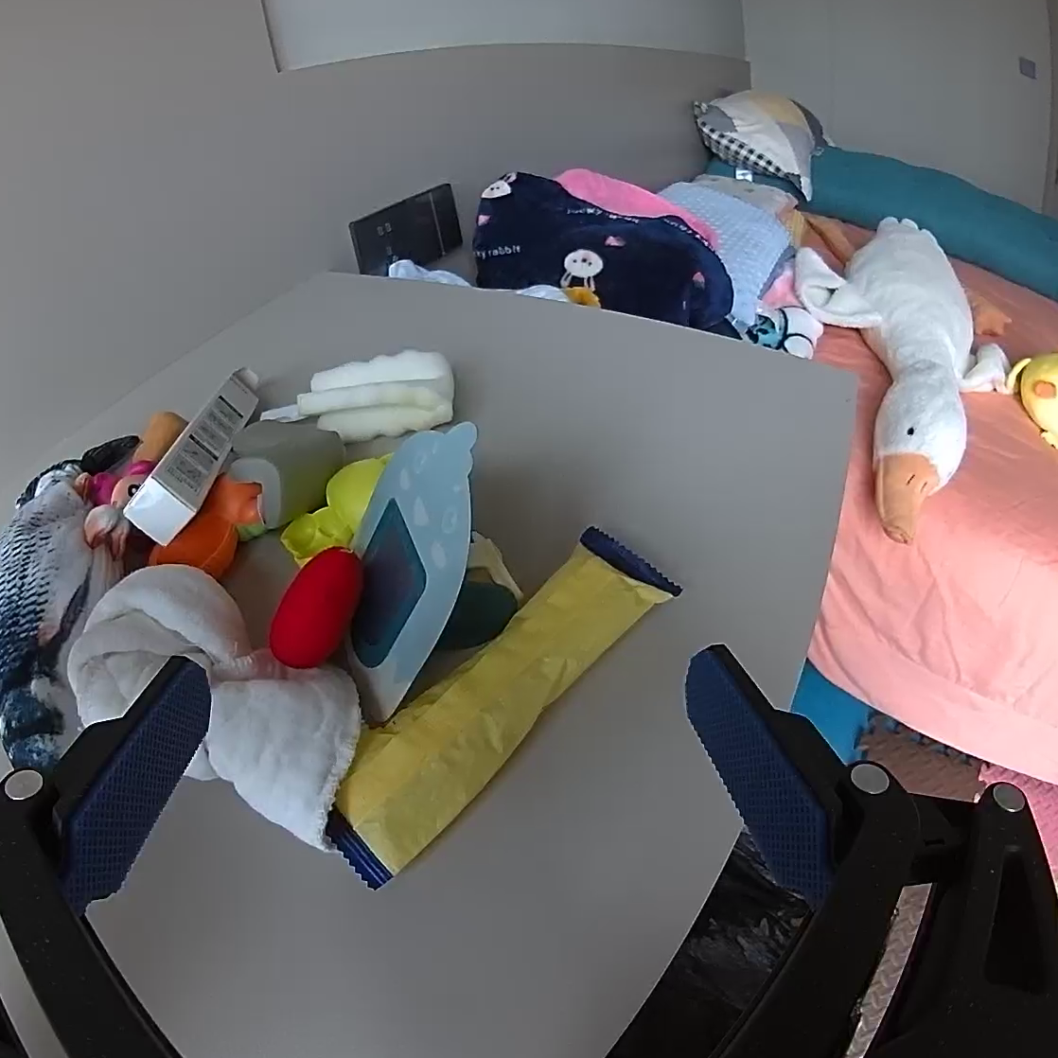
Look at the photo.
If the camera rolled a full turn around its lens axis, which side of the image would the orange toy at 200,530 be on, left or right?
left

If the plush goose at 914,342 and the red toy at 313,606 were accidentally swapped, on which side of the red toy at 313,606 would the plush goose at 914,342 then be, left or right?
left

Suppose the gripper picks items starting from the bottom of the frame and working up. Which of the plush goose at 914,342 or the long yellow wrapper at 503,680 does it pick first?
the long yellow wrapper

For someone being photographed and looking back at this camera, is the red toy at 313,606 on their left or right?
right

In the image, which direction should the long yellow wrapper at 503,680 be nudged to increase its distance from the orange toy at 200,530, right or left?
right

